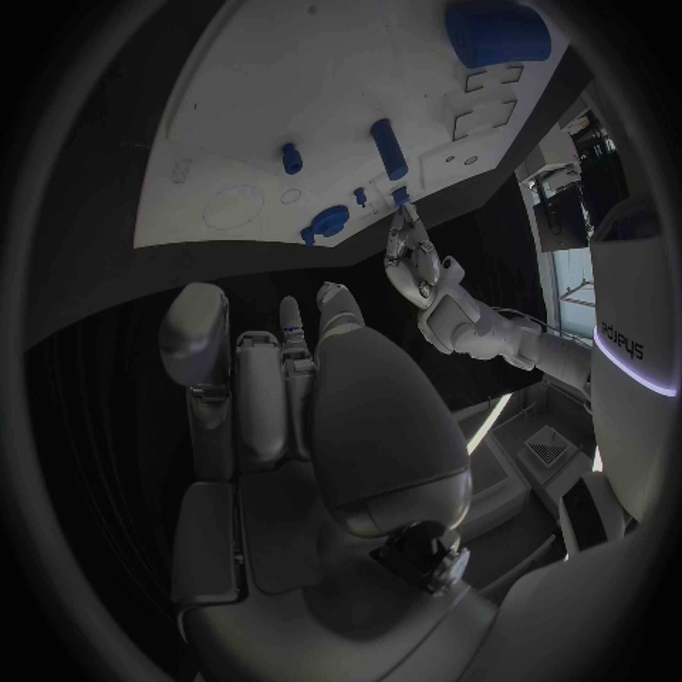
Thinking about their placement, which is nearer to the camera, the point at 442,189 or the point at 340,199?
the point at 340,199

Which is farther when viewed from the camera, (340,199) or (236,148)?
(340,199)

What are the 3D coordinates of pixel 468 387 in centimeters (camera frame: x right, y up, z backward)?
(90.1, -26.2, -112.5)

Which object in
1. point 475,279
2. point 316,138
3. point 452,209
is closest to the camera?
point 316,138

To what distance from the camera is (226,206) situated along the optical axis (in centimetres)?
14.8

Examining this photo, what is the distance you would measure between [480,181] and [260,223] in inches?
17.73

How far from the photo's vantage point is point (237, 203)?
154mm

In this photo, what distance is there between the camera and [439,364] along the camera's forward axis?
1.085 meters

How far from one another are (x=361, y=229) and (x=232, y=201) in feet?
1.041

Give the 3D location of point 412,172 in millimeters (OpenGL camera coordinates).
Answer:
(104, 186, -214)

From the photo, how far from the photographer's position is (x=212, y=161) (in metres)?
0.094

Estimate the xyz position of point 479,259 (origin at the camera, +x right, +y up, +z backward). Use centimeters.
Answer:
(71.8, 32.7, -77.7)

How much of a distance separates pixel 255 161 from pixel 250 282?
29.7 centimetres

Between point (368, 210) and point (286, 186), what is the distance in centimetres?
19.1

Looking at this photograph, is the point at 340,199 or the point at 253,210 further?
the point at 340,199

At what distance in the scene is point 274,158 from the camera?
0.108 meters

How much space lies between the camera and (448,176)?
0.244 m

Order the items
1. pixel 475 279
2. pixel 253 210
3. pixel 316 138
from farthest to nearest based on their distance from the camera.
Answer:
1. pixel 475 279
2. pixel 253 210
3. pixel 316 138

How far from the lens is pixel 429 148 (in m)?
0.169

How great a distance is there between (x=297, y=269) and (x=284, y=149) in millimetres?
418

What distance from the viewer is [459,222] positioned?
736 millimetres

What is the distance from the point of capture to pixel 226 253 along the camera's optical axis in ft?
0.773

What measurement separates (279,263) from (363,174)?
10.04 inches
